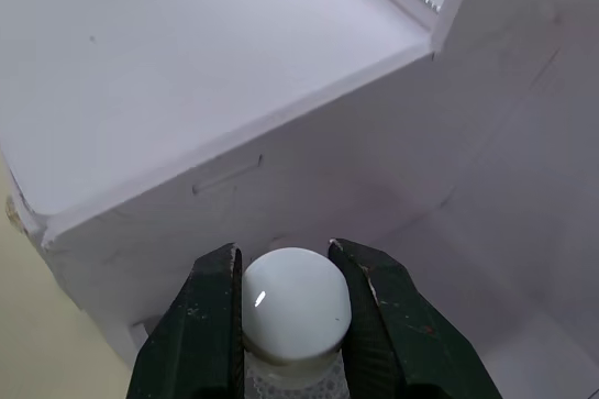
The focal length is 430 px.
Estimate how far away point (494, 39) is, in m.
0.122
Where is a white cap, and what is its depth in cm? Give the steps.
Position in the image: (297, 316)
Endpoints: (296, 248), (296, 361)
Span in pixels = 361 − 248 = 113 px
Actual span ≈ 2.1 cm
Depth = focal length × actual span ÷ span in pixels = 430 × 2.1 ÷ 113 = 8.0 cm
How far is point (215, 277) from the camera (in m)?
0.082
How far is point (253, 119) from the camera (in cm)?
10.0
